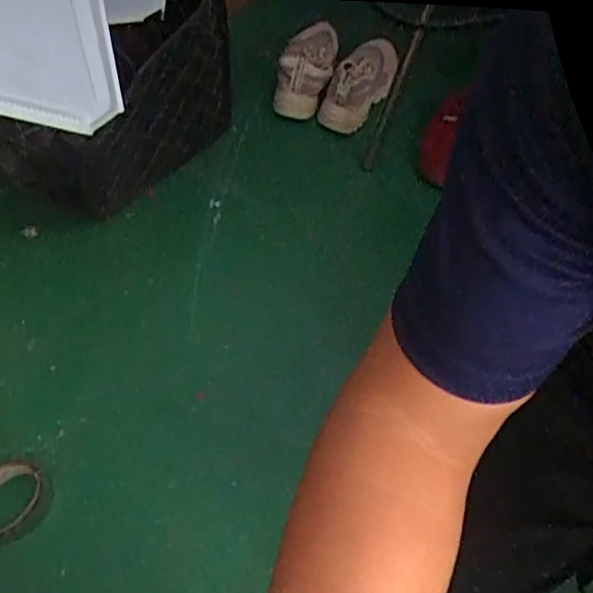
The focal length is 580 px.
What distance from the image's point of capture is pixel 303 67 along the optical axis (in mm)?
1077

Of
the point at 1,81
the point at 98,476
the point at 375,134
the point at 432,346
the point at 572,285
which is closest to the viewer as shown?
the point at 572,285

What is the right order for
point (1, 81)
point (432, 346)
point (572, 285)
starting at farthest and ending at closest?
point (1, 81) > point (432, 346) > point (572, 285)

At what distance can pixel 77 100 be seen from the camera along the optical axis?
35.7 cm

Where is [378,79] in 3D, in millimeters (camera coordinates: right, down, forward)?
(162, -429, 1150)

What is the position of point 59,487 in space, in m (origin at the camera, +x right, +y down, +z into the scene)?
(-0.318, 0.257, 0.783)

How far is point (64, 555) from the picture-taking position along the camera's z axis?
0.725 metres

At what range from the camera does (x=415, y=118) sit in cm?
100.8

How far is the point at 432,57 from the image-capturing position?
98.9cm

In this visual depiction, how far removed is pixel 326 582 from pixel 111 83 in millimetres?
281

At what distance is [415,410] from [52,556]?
0.619 metres

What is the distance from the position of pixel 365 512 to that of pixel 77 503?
622mm

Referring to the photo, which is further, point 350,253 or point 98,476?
point 350,253

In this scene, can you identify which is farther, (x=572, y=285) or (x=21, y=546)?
(x=21, y=546)

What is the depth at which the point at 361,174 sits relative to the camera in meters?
1.054

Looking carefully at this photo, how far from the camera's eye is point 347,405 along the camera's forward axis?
0.331 meters

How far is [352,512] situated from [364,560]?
2.3 cm

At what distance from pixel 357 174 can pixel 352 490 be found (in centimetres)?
83.1

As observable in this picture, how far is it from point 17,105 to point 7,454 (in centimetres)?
55.8

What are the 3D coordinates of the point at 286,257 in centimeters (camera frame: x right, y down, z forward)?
(-2.0, -8.1, 120.7)

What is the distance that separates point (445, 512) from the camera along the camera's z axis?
308 mm

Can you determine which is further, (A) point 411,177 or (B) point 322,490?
(A) point 411,177

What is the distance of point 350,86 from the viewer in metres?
1.087
